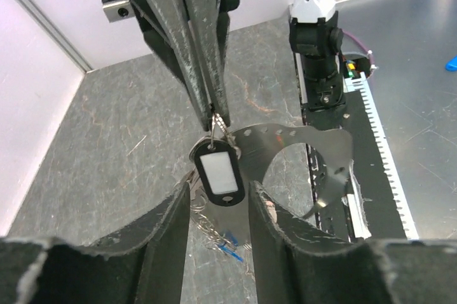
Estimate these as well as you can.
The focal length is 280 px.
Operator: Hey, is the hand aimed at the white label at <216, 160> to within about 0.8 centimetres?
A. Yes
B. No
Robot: B
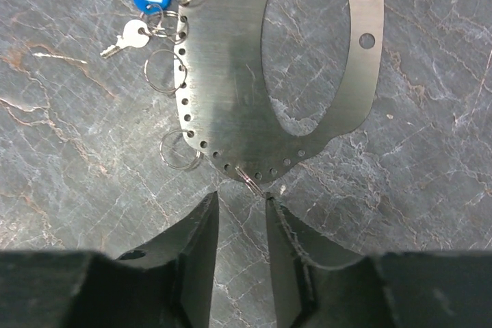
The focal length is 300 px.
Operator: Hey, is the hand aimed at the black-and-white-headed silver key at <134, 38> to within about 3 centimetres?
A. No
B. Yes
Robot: A
